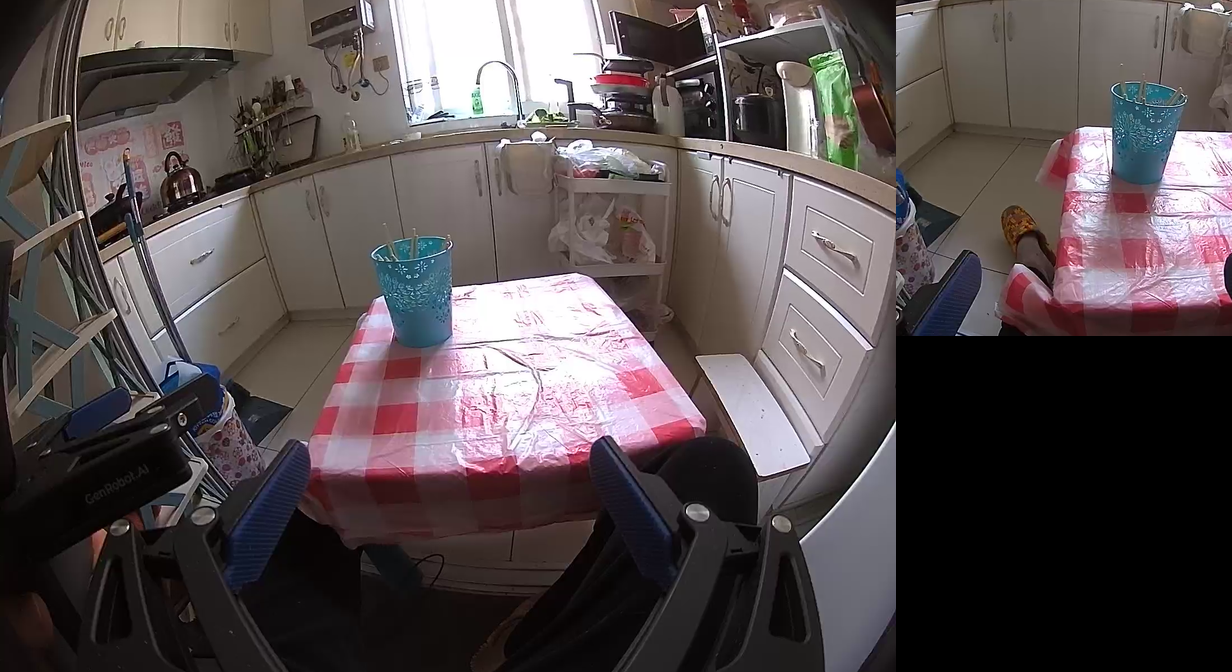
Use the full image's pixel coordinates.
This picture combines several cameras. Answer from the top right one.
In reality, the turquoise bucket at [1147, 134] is 11.3 cm wide.
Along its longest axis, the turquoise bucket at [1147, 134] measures 20.2 cm.
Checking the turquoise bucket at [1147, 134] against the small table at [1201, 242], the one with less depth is the small table.
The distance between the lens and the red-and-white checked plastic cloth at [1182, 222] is 47.2 cm.
